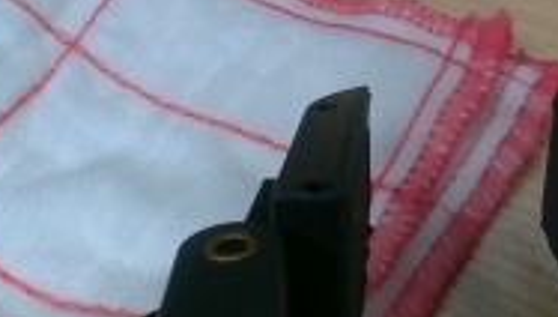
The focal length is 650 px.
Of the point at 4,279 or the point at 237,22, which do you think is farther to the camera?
the point at 237,22

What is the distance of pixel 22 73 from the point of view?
163 millimetres

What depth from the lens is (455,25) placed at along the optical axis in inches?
5.82

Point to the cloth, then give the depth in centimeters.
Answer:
(64, 118), 15.9 centimeters

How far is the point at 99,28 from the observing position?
171 mm

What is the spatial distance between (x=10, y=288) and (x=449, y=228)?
8.5 centimetres

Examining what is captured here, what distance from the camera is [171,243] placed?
0.422 feet

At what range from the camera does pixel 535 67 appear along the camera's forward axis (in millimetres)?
139

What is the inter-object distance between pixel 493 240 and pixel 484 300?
0.040 ft

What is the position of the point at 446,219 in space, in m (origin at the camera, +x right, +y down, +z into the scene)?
(0.034, 0.012, 0.128)

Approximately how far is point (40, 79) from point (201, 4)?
0.136 ft

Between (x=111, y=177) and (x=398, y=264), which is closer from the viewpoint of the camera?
(x=398, y=264)

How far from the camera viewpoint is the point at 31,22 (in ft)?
0.561

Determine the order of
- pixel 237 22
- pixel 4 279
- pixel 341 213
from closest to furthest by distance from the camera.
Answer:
pixel 341 213
pixel 4 279
pixel 237 22

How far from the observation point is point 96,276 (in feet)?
0.412

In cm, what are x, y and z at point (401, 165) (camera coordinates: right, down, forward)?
(2.6, 0.2, 13.5)

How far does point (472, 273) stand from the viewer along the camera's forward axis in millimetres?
123
